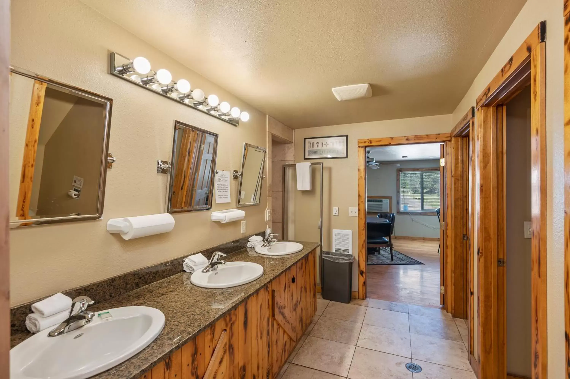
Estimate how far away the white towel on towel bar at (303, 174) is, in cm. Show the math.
Opposite edges: (303, 162), (303, 190)
Physical size ~ 37.1 cm
Apparent size = 190 - 162 = 28 px
Focal length ~ 270 px
Distance = focal length * physical size / apparent size = 270 * 37.1 / 28 = 357.8 cm
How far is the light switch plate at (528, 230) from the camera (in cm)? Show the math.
Opposite edges: (527, 221), (528, 238)
Physical size ~ 11.5 cm
Apparent size = sqrt((528 - 527)**2 + (238 - 221)**2) = 17 px
Distance = focal length * physical size / apparent size = 270 * 11.5 / 17 = 182.6 cm
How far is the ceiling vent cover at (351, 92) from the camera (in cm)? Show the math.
Opposite edges: (333, 94), (371, 89)
Physical size ~ 31.8 cm
Apparent size = sqrt((371 - 333)**2 + (94 - 89)**2) = 38 px
Distance = focal length * physical size / apparent size = 270 * 31.8 / 38 = 225.9 cm
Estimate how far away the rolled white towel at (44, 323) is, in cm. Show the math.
Opposite edges: (25, 322), (68, 317)
Physical size ~ 16.7 cm
Apparent size = sqrt((68 - 25)**2 + (322 - 317)**2) = 43 px
Distance = focal length * physical size / apparent size = 270 * 16.7 / 43 = 104.9 cm
